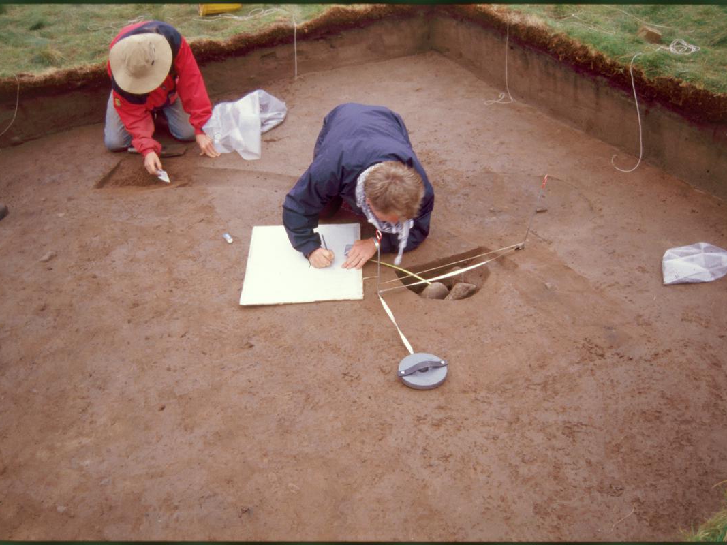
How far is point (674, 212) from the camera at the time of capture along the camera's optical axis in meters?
3.42

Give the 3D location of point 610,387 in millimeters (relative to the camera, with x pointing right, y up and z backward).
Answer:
(1135, -531, -2516)

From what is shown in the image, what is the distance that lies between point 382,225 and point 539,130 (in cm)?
215

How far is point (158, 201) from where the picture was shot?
3784 mm

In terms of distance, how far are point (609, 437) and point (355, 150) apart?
177 centimetres

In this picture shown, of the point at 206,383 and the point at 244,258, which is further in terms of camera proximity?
the point at 244,258

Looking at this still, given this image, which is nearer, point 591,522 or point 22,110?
point 591,522

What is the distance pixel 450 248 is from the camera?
3299mm

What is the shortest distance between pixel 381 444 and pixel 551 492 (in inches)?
27.7

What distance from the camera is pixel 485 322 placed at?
284cm

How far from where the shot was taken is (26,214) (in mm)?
3725

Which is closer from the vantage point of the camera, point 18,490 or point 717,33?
point 18,490

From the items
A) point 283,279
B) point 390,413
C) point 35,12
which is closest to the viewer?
point 390,413

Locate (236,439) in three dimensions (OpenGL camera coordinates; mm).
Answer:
(-555, -733, -2396)

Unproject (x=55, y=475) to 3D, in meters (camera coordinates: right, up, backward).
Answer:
(-1.30, -0.86, -2.31)

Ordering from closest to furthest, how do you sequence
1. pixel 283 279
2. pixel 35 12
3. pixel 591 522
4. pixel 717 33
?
pixel 591 522
pixel 283 279
pixel 717 33
pixel 35 12

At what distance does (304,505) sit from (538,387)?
117 centimetres

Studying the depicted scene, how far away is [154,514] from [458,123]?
3547mm

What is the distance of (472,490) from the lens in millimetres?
2188

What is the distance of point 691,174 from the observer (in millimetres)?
3576

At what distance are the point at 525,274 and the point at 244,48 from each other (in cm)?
345

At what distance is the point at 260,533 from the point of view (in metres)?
2.11

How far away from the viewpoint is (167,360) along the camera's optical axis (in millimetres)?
2742
